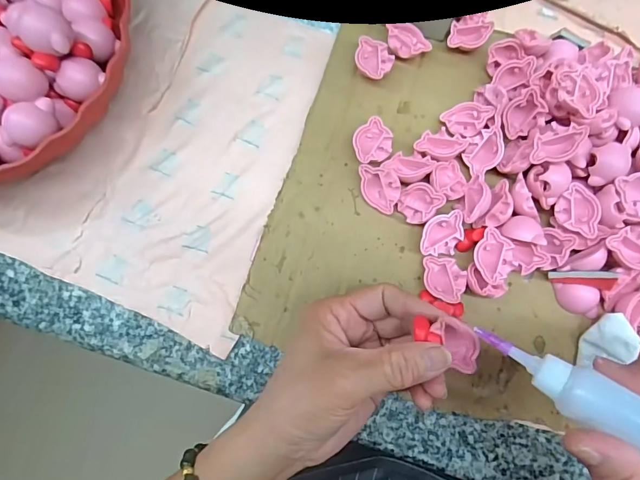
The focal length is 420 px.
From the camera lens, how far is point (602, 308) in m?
0.28

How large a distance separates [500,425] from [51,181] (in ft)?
1.20

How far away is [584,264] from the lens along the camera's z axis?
0.876 ft

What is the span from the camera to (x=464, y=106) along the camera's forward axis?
0.30 meters

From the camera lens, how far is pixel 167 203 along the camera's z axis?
1.046 ft

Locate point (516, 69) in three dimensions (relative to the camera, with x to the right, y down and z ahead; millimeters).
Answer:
(148, -129, 301)

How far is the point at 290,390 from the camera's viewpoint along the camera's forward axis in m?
0.23

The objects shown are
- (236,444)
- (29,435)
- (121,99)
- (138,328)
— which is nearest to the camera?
(236,444)

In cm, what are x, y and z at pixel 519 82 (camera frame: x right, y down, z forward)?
(15.2, -12.0, 30.3)

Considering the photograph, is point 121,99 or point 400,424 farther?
point 121,99

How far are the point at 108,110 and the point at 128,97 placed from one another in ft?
0.06

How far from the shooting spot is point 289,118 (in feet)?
1.07

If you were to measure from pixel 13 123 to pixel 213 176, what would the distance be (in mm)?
122

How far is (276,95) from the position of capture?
331 millimetres

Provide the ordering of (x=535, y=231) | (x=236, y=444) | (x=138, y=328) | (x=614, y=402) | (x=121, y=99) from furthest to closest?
(x=121, y=99), (x=138, y=328), (x=535, y=231), (x=236, y=444), (x=614, y=402)

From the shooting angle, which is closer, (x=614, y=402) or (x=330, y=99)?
(x=614, y=402)

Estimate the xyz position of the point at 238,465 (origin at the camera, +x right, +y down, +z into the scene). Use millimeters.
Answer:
(-43, 121, 229)

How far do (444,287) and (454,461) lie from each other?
0.12m

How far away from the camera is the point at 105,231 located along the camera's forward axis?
316mm

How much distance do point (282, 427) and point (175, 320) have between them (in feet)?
0.39

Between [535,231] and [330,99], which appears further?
[330,99]

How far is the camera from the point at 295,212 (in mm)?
305

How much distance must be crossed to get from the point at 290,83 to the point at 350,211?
115 millimetres
